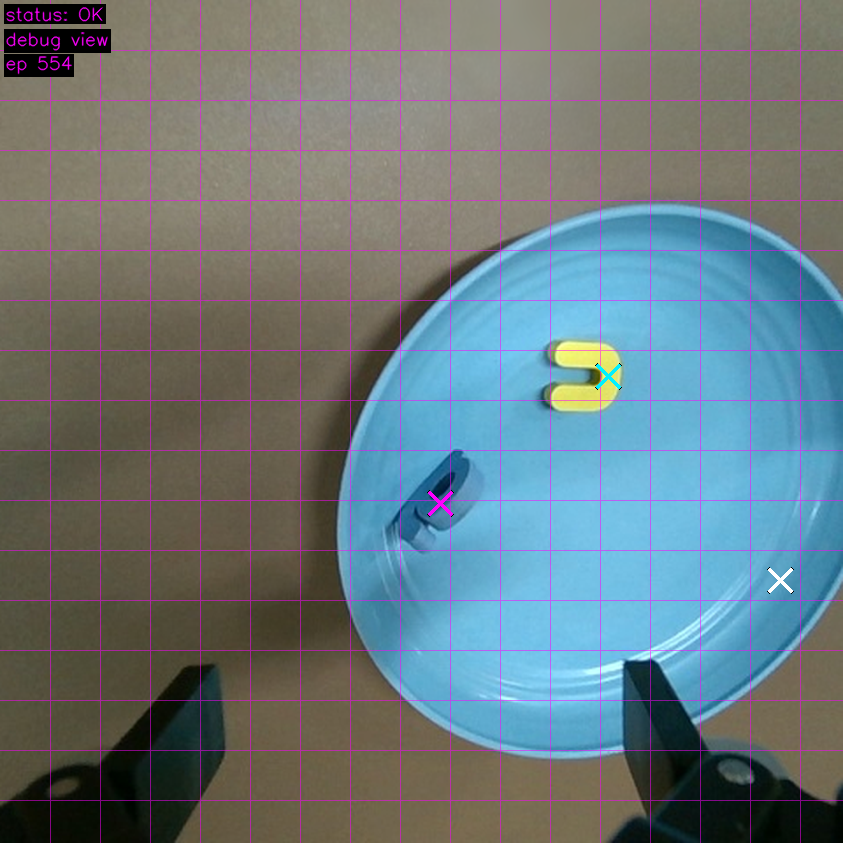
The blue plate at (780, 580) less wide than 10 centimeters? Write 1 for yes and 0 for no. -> 0
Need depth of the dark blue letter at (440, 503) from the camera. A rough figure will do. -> 21 centimeters
